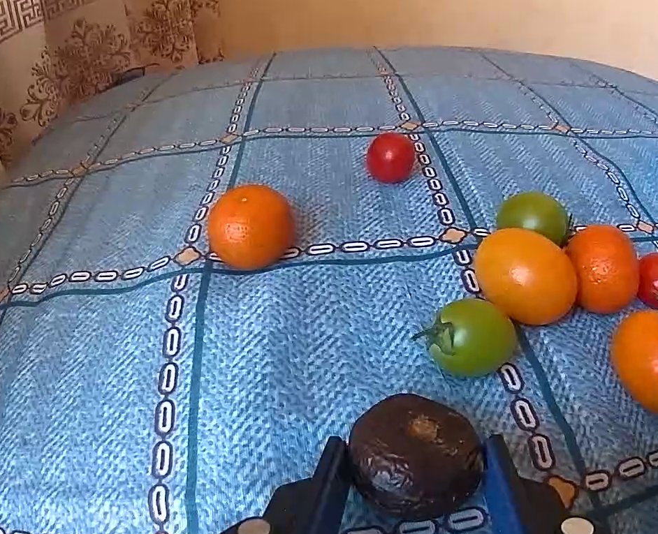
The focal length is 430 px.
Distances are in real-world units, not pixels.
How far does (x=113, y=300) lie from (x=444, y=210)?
17.1 cm

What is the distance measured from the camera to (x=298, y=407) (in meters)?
0.14

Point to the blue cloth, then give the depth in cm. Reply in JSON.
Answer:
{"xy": [71, 366], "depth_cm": 15.9}

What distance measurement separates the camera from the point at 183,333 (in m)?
0.17

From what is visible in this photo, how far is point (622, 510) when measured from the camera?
0.10 m

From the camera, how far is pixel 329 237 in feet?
0.68

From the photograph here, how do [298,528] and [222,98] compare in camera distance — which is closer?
[298,528]

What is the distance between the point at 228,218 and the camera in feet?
0.58

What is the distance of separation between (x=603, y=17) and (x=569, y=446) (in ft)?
4.48

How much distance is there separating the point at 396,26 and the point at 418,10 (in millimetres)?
75

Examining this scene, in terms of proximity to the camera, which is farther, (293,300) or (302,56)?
(302,56)

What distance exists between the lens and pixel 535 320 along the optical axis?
0.15m

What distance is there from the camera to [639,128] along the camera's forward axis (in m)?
0.31

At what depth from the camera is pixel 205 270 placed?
192 millimetres

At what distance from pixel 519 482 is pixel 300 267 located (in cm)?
13.1

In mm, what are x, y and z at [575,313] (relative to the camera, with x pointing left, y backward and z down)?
(-105, -162, 18)

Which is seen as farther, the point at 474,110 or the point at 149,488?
the point at 474,110

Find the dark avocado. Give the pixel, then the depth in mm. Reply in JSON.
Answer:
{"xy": [417, 455], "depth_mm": 101}

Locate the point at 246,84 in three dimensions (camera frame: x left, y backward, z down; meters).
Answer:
(0.084, -0.379, -0.174)
